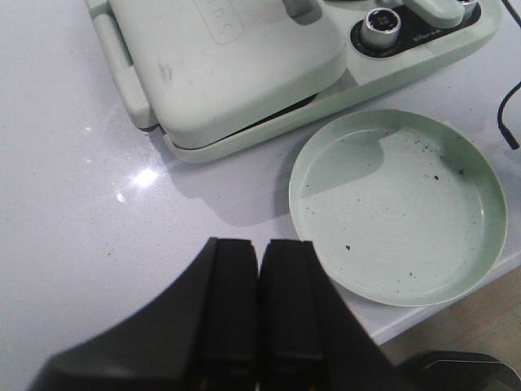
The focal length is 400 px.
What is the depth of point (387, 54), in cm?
36.6
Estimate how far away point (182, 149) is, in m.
0.332
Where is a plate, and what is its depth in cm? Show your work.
Position in the image: (396, 201)
Endpoints: (290, 208), (505, 208)
Apparent span = 505 - 290 = 215 px
Real span ≈ 18.4 cm
Depth = focal length × real span / apparent span = 400 × 18.4 / 215 = 34.2 cm
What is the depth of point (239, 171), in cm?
38.8
